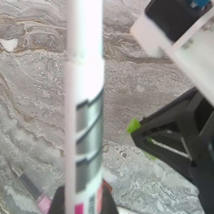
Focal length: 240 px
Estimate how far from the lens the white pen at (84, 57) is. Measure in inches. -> 2.2
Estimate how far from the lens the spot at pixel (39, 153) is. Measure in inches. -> 10.4
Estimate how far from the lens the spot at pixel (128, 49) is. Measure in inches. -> 13.5
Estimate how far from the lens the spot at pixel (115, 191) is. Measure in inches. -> 11.1
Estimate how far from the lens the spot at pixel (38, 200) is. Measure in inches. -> 9.6
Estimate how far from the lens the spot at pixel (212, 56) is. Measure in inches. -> 6.8
